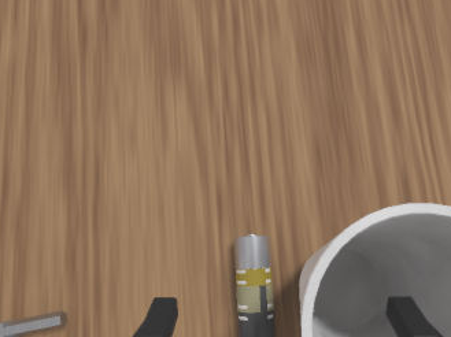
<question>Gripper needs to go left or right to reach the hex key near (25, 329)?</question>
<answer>Going by the photo, left.</answer>
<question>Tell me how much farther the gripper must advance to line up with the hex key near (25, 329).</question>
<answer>Still 60 mm.</answer>
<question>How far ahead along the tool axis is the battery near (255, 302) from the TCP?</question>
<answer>55 mm ahead.</answer>
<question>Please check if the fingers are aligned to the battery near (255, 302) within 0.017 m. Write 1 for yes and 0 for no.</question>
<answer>0</answer>
